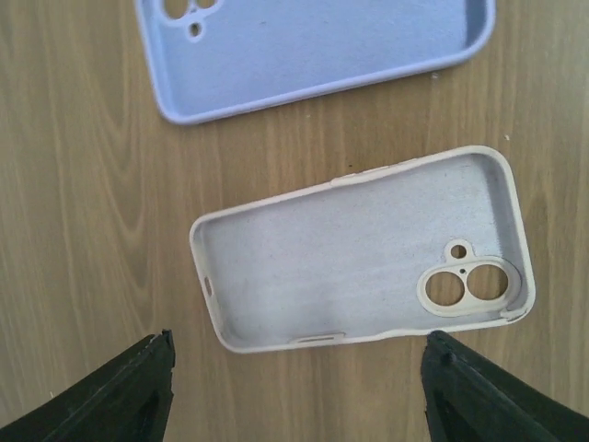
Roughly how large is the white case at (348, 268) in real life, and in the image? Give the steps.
Physical size ≈ 15.9 cm
Opposite edges: (207, 303), (523, 226)
Size in pixels = √((523 - 207)² + (303 - 226)²) = 325 px
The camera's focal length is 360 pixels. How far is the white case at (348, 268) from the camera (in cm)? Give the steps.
Depth = focal length × physical size / size in pixels = 360 × 15.9 / 325 = 17.6 cm
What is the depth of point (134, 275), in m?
0.222
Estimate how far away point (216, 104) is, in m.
0.177
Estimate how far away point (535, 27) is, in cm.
13.7
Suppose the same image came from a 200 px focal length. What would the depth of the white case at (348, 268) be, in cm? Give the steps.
Depth = focal length × physical size / size in pixels = 200 × 15.9 / 325 = 9.8 cm
